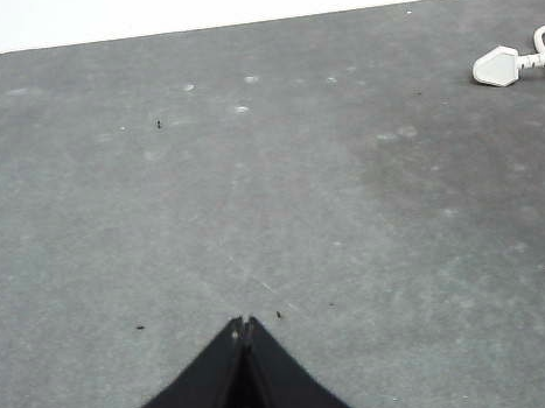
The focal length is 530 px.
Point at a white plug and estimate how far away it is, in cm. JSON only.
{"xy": [497, 69], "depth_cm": 47.2}
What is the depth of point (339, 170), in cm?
38.7
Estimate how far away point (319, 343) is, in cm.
26.1
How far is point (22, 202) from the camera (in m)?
0.393
